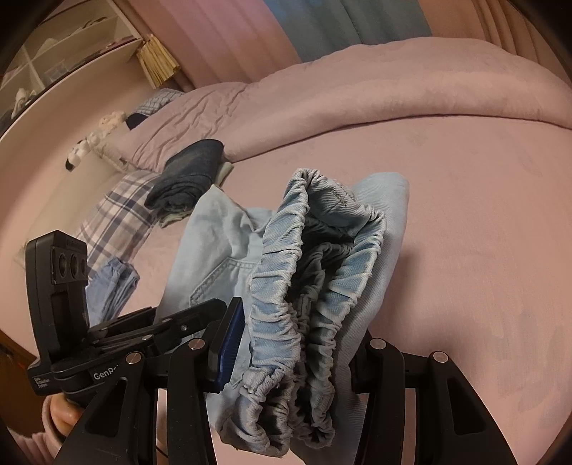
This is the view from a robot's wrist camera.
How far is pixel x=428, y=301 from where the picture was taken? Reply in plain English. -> Somewhere near 14.8 centimetres.
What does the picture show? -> A black robotic gripper holds a bunched light-blue denim garment above a pink-covered bed, with folded clothes and a plaid item to the left.
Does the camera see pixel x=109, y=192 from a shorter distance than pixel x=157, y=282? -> No
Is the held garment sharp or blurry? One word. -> Sharp
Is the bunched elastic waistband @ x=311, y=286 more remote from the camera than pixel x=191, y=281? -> No
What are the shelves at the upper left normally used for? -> Storing things
